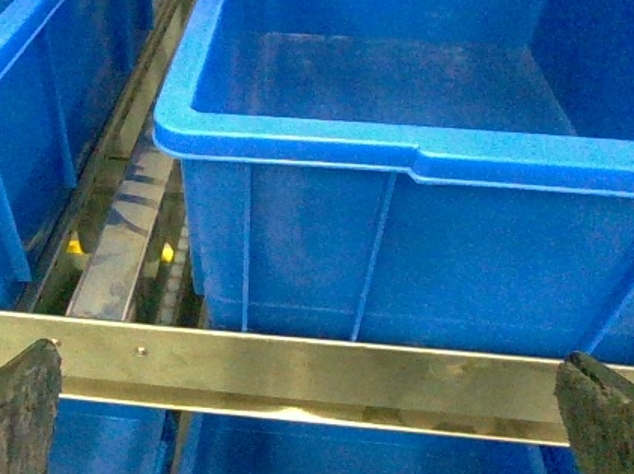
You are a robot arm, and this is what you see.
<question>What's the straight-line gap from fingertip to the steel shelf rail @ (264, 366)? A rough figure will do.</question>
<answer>26 centimetres</answer>
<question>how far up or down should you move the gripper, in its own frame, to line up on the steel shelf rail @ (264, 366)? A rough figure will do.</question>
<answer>17 centimetres down</answer>
